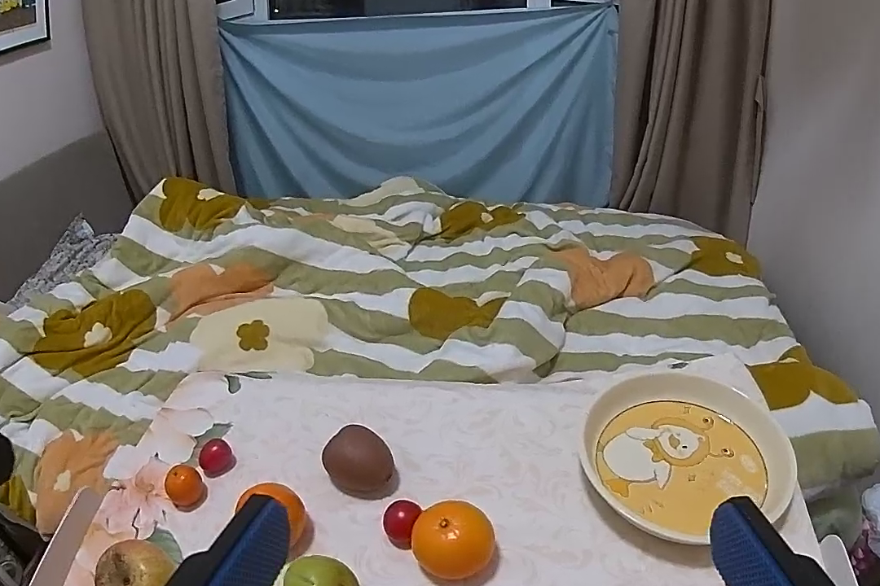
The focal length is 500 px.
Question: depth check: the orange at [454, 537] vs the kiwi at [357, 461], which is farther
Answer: The kiwi.

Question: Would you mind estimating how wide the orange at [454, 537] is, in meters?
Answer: Approx. 0.059 meters.

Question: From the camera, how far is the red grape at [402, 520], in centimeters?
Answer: Approx. 35.9 centimeters.

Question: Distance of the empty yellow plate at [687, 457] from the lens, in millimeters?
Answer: Approx. 429 millimeters.

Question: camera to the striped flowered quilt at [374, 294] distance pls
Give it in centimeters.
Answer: Approx. 95.9 centimeters.

